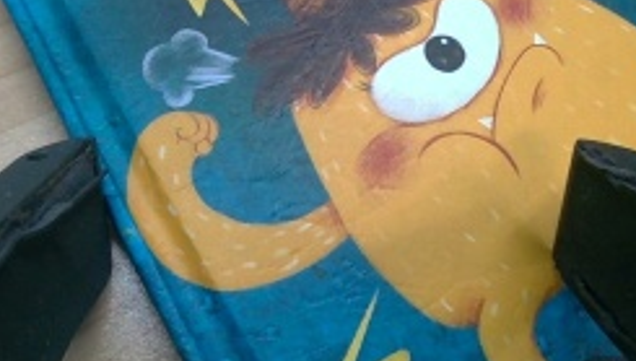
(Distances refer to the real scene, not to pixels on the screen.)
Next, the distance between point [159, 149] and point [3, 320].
3.9 centimeters
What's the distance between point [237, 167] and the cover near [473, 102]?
4.7 centimeters
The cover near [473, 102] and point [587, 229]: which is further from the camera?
The cover near [473, 102]
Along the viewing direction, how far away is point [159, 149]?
9.4 centimeters
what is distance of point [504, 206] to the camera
10.1 centimeters
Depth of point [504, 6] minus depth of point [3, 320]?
5.9 centimeters
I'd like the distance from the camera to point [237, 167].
9.5 centimeters
